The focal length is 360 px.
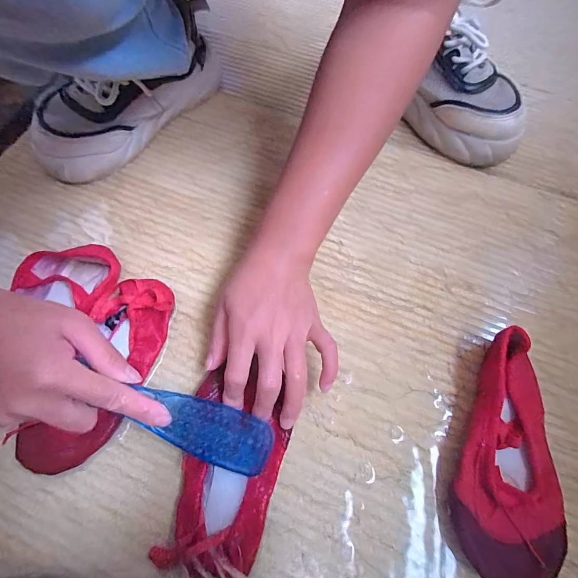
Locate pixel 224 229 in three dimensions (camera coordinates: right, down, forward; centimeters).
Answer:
(-6.7, -6.1, 37.9)

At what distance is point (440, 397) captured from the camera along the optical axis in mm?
298

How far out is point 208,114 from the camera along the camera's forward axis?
1.508ft

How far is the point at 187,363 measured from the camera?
311mm

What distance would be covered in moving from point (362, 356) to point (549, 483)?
0.167 m

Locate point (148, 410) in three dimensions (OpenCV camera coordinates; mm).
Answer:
(-98, 86, 243)

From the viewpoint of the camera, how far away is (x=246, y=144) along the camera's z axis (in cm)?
44.1

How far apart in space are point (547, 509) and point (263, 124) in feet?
1.536

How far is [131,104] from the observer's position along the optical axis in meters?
0.383

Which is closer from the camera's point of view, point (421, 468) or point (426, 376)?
point (421, 468)

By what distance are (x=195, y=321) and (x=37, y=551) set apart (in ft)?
0.681

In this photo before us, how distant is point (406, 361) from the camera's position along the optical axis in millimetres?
315

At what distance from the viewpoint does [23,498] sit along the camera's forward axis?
263 millimetres

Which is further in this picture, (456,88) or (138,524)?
(456,88)

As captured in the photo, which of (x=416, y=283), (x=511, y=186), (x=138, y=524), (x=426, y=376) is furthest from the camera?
(x=511, y=186)

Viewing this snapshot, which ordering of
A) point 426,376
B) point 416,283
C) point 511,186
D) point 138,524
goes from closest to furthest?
point 138,524 → point 426,376 → point 416,283 → point 511,186

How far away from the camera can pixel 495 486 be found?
0.821ft

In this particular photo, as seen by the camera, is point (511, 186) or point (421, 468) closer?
point (421, 468)

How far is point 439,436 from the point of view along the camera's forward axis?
0.920 feet

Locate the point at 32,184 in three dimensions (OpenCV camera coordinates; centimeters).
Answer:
(-28.4, -11.4, 40.4)

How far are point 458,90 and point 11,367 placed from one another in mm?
452

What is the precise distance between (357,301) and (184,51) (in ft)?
0.985

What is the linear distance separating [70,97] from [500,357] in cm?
47.3
